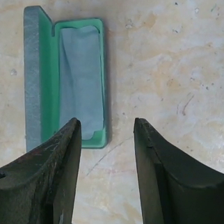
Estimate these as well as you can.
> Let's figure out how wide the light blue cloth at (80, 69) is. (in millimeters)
52 millimeters
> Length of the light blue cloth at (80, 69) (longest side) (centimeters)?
12.8 centimeters
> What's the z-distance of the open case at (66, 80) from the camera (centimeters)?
34.5 centimeters
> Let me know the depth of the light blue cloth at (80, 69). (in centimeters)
34.7 centimeters
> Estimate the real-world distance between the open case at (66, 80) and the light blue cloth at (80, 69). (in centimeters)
2.3 centimeters
